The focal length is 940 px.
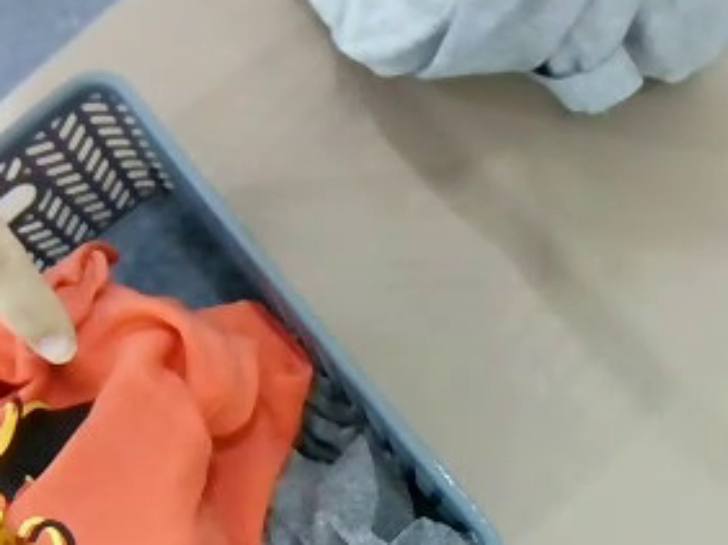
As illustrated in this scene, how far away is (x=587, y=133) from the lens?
0.539 meters

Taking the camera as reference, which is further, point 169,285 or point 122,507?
point 169,285

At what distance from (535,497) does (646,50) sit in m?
0.248

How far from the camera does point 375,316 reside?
0.520 metres

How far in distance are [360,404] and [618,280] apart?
0.592ft

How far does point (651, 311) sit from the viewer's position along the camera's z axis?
19.93 inches

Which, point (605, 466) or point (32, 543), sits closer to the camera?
point (32, 543)

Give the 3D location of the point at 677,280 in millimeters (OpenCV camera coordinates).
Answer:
(177, 3, 510)

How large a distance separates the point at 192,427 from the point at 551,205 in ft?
0.899

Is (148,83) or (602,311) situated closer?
(602,311)

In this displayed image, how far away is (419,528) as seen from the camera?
0.395 meters

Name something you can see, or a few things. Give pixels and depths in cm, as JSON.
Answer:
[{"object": "orange T-shirt", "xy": [40, 494], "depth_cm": 29.6}, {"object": "grey basket", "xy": [401, 520], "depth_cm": 42.2}]

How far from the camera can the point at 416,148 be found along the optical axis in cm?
54.5

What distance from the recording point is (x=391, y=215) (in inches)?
21.06

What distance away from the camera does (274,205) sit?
0.544 metres

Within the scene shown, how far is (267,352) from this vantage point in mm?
425

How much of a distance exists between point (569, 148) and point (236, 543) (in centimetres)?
30.0

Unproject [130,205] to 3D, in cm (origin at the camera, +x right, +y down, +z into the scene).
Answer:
(-13.7, -4.0, 53.7)
